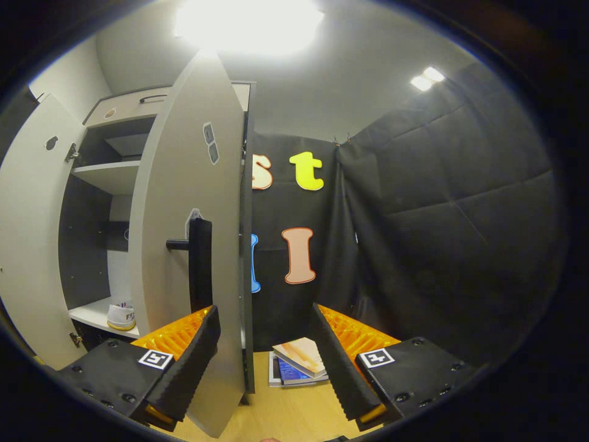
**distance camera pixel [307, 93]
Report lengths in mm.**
1132 millimeters

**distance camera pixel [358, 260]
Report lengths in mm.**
1047 millimeters

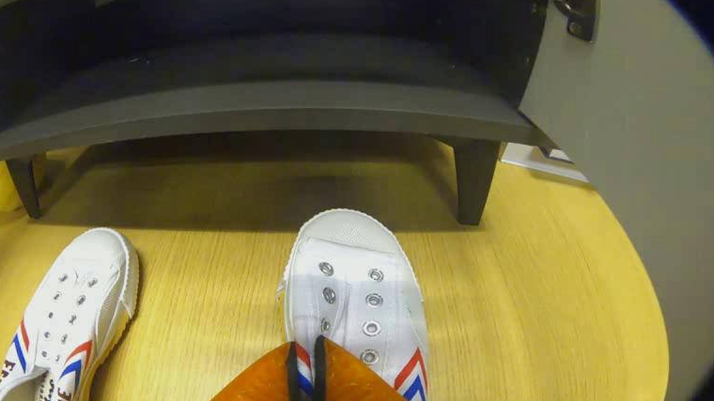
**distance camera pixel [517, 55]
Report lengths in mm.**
161 millimeters

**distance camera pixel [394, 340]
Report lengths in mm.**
137 millimeters

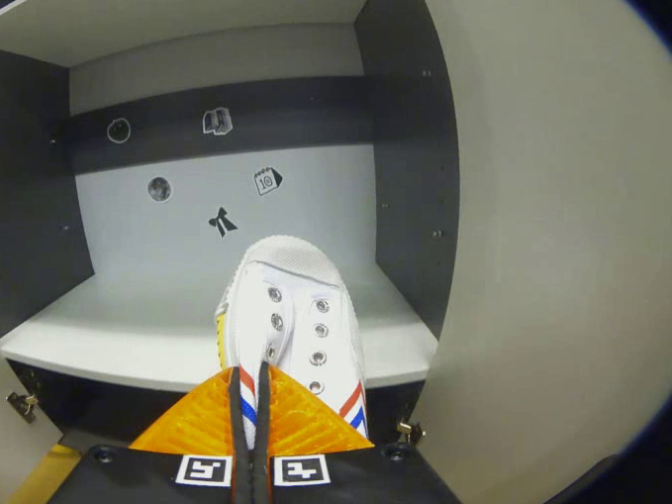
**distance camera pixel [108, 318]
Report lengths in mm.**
305 millimeters

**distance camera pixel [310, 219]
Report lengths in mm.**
465 millimeters

